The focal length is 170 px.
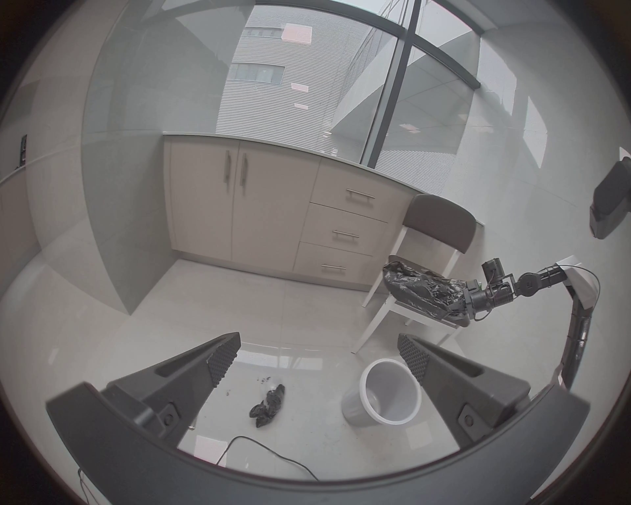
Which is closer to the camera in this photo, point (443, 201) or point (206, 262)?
point (443, 201)

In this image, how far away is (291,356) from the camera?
27.05 inches

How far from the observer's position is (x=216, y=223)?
2.690ft

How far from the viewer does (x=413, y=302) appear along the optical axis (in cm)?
53.5

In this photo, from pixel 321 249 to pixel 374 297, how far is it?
1.923ft

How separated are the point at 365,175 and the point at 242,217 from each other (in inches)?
25.24

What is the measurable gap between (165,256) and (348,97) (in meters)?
1.586

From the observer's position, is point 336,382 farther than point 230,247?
No

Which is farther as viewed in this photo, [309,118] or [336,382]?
[309,118]

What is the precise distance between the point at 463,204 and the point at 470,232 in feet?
2.216

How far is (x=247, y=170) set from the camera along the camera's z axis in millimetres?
697

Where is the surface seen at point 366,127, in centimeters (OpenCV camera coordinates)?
(38.1, -92.6, 105.2)

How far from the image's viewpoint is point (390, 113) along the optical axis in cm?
91.0

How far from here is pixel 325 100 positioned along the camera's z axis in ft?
3.022

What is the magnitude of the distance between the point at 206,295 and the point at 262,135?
1112 millimetres

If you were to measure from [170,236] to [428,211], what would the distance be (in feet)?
4.669

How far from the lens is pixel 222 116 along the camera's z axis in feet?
3.045

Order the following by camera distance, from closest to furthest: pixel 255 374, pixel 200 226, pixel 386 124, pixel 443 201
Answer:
pixel 255 374, pixel 443 201, pixel 200 226, pixel 386 124

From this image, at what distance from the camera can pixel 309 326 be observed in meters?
0.857

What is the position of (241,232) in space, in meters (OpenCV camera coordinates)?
(-0.394, -0.107, 0.860)

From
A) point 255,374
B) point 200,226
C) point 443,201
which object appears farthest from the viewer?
point 200,226

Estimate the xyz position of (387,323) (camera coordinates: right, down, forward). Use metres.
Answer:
(0.470, 0.463, 1.001)

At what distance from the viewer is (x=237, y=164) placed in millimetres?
677
